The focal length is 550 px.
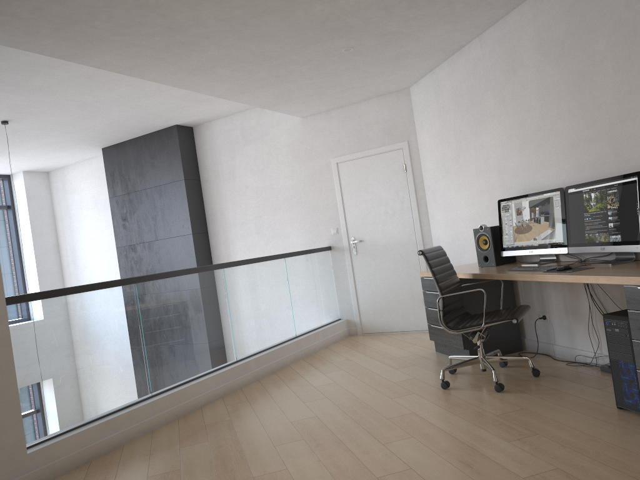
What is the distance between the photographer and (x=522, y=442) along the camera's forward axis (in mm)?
2789

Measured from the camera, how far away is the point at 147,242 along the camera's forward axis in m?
7.79

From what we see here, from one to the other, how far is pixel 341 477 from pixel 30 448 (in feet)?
6.21

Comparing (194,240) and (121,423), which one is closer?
(121,423)

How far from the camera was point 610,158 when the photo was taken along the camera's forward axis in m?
3.55

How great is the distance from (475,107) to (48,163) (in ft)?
22.0

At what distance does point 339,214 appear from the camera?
662 cm

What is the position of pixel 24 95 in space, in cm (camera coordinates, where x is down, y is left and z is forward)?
(-141, 289, 543)

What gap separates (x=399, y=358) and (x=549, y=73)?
2689mm

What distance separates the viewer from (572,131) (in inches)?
151

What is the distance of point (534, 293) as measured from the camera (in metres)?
4.50

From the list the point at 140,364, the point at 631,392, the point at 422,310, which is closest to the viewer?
the point at 631,392

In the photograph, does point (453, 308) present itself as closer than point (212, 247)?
Yes

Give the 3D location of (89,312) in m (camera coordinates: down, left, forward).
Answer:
(0.49, 1.55, 3.73)

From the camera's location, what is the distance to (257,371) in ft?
16.5

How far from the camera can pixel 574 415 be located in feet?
9.99

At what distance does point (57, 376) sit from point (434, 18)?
143 inches

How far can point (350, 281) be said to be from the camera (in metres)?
6.60

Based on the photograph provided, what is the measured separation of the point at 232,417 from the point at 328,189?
3.37m

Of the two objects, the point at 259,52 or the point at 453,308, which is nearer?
the point at 453,308

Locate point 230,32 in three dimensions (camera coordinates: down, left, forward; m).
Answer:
(-1.46, 0.63, 3.89)

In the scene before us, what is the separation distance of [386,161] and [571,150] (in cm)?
263

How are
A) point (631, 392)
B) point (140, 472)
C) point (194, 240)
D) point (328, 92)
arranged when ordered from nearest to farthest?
point (631, 392)
point (140, 472)
point (328, 92)
point (194, 240)
